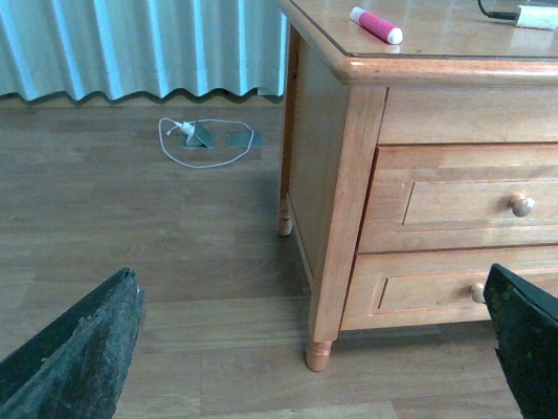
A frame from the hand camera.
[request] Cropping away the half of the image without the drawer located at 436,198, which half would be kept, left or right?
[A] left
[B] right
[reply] B
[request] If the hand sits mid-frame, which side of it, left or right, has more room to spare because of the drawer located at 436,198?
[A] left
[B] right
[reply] A
